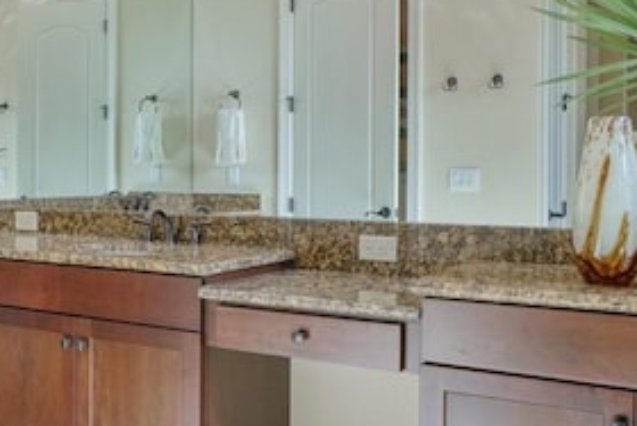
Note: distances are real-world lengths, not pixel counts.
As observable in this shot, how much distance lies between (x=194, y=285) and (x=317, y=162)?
24.9 inches

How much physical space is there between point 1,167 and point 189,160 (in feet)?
3.15

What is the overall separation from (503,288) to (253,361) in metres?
0.92

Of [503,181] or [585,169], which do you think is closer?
[585,169]

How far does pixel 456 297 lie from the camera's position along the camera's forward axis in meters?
1.86

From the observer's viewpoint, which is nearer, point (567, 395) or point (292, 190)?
point (567, 395)

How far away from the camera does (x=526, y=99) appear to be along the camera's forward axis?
7.45 feet

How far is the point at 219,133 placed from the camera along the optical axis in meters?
2.92

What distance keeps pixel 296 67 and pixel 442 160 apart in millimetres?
605

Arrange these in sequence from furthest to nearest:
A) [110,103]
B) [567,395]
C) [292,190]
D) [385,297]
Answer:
[110,103] → [292,190] → [385,297] → [567,395]

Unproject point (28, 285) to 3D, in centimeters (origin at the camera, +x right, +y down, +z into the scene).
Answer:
(-92, 23, 249)

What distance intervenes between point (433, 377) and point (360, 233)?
26.5 inches

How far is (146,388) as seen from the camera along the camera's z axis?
229 cm

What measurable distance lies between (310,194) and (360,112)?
0.31 m

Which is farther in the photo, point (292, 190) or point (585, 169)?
point (292, 190)

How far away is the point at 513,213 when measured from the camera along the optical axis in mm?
2300

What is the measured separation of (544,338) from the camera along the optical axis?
5.86 feet

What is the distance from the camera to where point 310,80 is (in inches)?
104

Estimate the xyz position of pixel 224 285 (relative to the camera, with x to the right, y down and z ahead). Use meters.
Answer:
(-0.26, 0.20, 2.20)

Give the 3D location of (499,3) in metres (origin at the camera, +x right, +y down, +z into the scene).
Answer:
(0.50, -0.59, 2.32)

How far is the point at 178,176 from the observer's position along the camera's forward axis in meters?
3.10

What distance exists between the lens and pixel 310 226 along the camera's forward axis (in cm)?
258

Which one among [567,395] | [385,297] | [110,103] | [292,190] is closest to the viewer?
[567,395]
